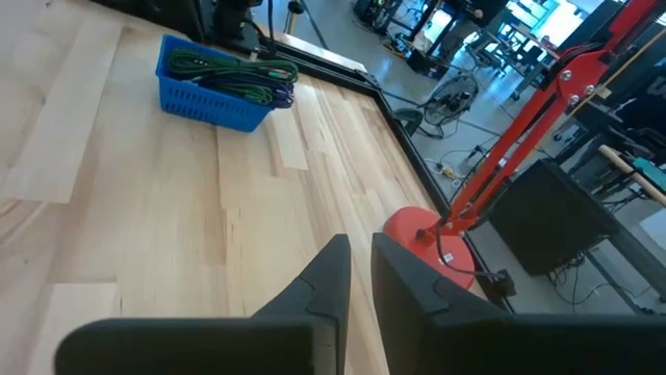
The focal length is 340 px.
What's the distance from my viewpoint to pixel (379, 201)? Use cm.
54 centimetres
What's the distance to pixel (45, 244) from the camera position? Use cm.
27 centimetres
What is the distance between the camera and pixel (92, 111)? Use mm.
385 millimetres
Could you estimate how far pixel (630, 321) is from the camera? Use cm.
4 centimetres
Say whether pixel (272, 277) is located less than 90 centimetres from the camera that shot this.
Yes
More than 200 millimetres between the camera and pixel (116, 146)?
Yes
